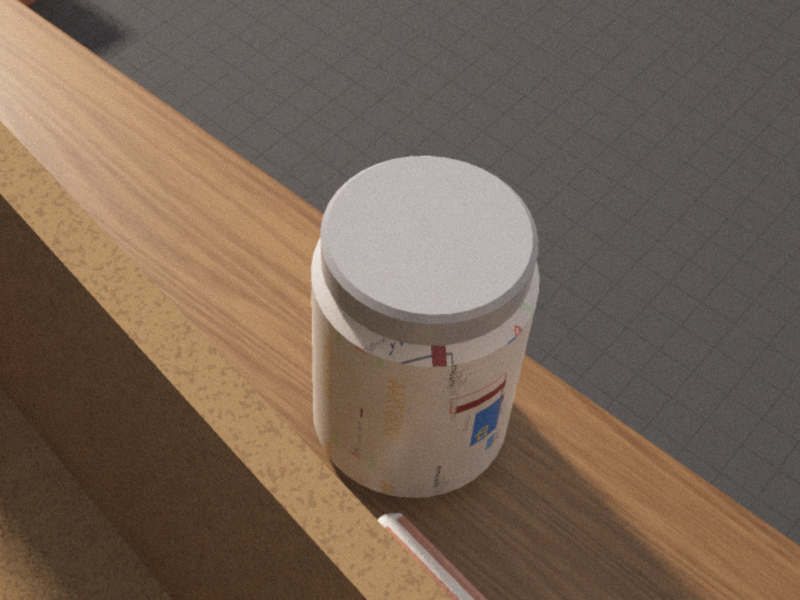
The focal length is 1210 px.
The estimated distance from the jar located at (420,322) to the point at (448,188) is 5.2 centimetres.
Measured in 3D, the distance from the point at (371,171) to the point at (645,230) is 103.5 centimetres.
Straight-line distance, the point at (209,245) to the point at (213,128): 96.4 centimetres.
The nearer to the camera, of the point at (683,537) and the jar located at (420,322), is the jar located at (420,322).
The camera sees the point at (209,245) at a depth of 50.3 centimetres.
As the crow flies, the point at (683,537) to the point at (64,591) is 21.6 centimetres.
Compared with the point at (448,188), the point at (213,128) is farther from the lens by 105.8 centimetres.
